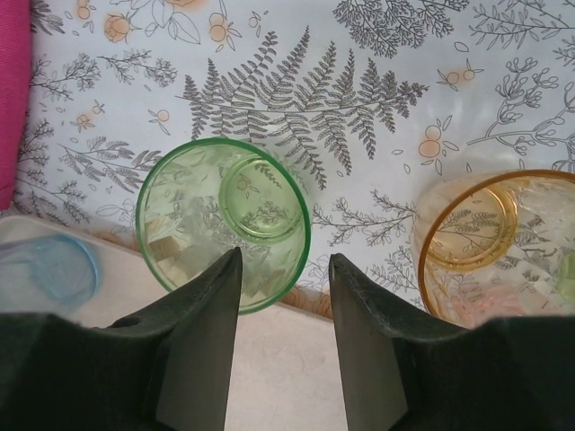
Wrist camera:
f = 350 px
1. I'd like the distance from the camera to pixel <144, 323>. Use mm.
About 73 millimeters.
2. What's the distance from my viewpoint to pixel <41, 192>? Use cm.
Looks like 27.7 centimeters.
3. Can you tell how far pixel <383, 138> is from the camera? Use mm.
Around 225 millimeters.
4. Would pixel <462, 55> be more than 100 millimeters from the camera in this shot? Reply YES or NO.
YES.
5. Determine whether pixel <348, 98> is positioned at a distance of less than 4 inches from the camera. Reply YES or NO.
NO.
